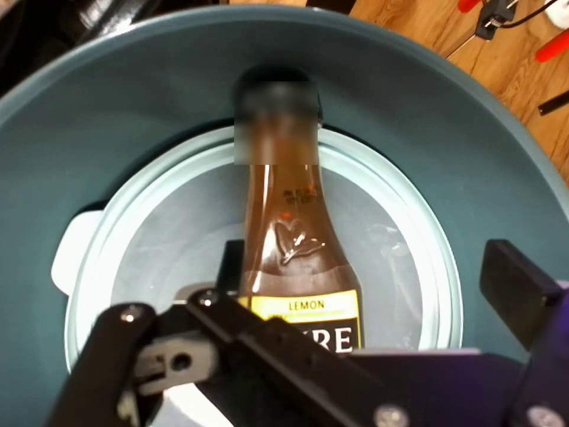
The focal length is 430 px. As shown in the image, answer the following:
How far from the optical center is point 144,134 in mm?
220

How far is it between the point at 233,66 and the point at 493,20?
1.376 ft

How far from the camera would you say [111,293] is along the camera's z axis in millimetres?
241

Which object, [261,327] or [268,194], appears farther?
[268,194]

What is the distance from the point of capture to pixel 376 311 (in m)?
0.265

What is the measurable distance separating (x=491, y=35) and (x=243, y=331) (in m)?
0.544

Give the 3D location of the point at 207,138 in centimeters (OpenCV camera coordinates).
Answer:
(-4.3, -4.2, 24.1)

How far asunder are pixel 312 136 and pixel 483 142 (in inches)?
3.28

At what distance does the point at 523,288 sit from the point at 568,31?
0.583 meters

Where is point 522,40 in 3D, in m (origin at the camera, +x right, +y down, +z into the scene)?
(0.740, -0.538, 1.349)

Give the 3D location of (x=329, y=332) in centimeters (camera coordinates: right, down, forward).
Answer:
(2.0, 5.2, 19.0)

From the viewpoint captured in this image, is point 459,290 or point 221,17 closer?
point 221,17

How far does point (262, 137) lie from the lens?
211 mm

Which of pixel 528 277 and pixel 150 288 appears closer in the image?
pixel 528 277

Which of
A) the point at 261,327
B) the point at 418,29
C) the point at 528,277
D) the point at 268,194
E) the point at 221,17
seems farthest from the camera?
the point at 418,29

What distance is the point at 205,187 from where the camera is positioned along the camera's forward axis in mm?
249

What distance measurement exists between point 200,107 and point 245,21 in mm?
56

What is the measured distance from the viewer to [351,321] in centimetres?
19.2

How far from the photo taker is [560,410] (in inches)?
2.76

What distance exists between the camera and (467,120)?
0.208 m

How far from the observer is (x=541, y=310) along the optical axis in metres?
0.127

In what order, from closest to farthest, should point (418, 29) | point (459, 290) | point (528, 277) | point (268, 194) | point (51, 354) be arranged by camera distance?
point (528, 277) → point (268, 194) → point (51, 354) → point (459, 290) → point (418, 29)
